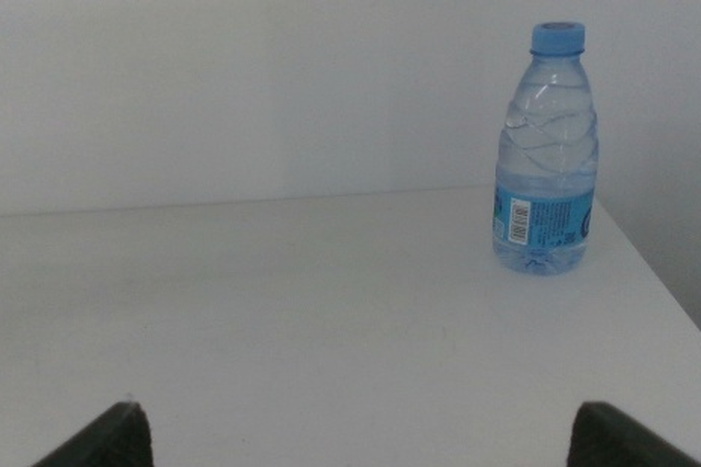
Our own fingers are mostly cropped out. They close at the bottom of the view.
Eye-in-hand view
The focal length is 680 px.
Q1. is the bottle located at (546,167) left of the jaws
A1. No.

